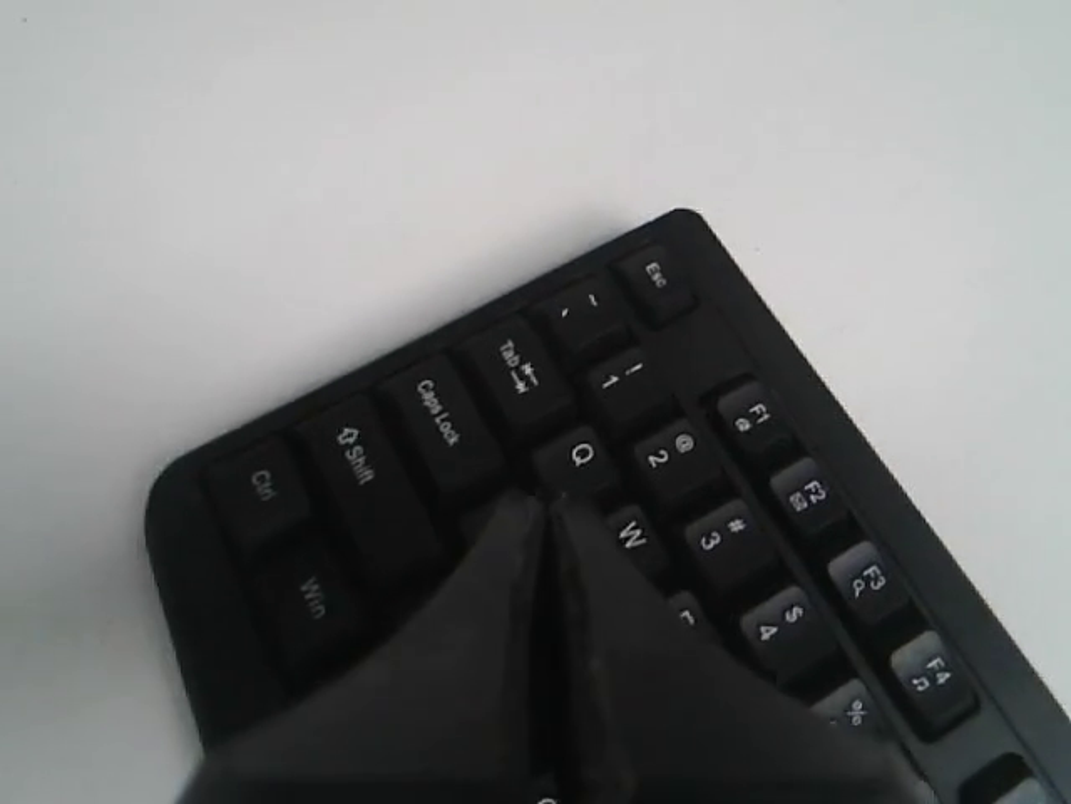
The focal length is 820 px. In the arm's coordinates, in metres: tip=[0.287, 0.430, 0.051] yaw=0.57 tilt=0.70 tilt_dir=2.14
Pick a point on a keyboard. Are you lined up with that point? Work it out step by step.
Keyboard: pixel (633, 381)
Spot straight below the gripper: (533, 620)
Gap right in the image: about 0.020 m
Gap up in the image: about 0.048 m
Image right, in the arm's axes = (cos(yaw), sin(yaw)) = (cos(0.57), sin(0.57)) = (0.842, 0.540)
Image up, in the arm's axes = (-sin(yaw), cos(yaw)) = (-0.540, 0.842)
Move = gap right * image right + gap up * image up = 0.020 * (0.842, 0.540) + 0.048 * (-0.540, 0.842) = (-0.009, 0.051) m
Goal = tip + move = (0.287, 0.430) + (-0.009, 0.051) = (0.278, 0.481) m
Distance to move = sqrt((-0.009)^2 + 0.051^2) = 0.052 m
Lined up (within 0.02 m)? 0.052 >= 0.02, so no
